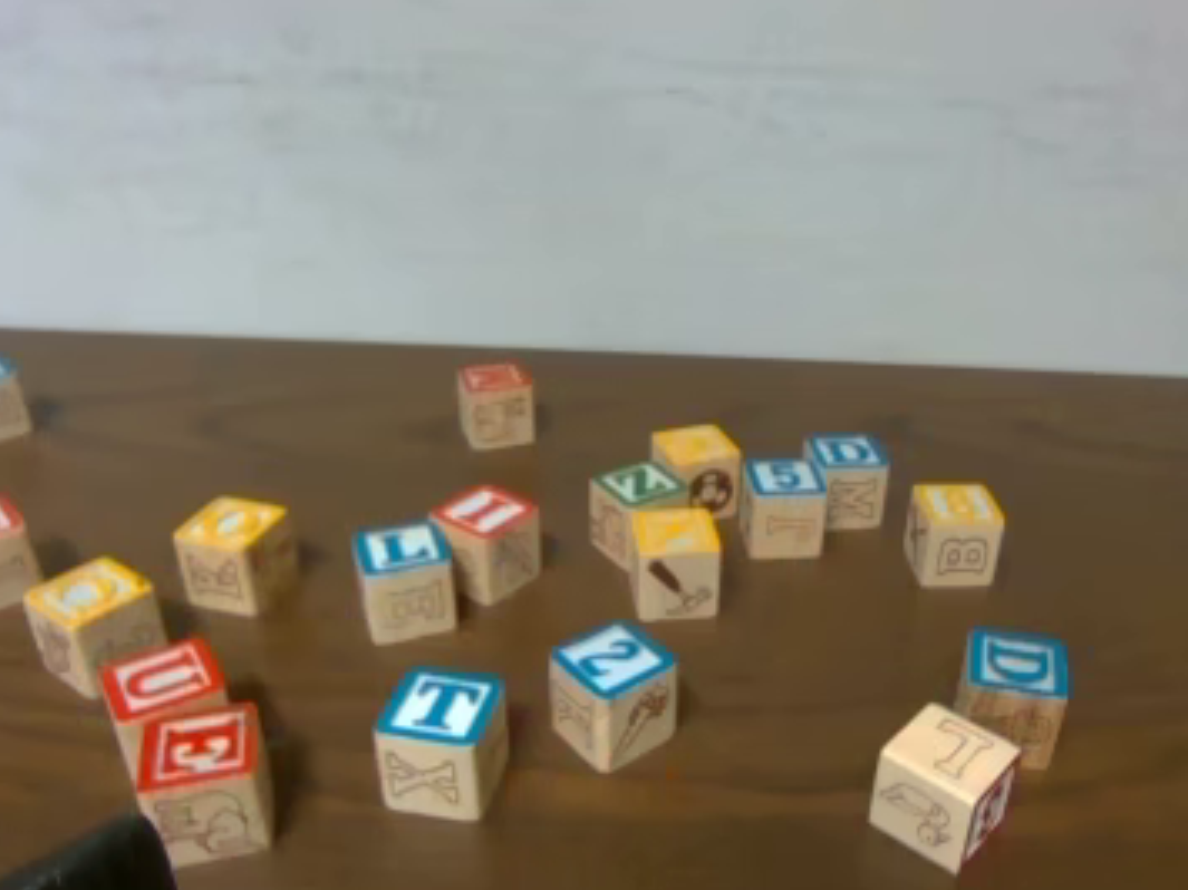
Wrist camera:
With x increasing toward the image's left edge, which of the ball block at pixel <955, 513> or the blue-faced cube at pixel <440, 727> has the larger x?
Answer:
the blue-faced cube
If this photo were rotated a full 360 degrees, would the ball block at pixel <955, 513> end up to the left or right of the blue-faced cube at pixel <440, 727>?
Answer:
right
Which has less clearance from the photo's bottom edge, the blue-faced cube at pixel <440, 727> or the ball block at pixel <955, 513>?
Answer:
the blue-faced cube
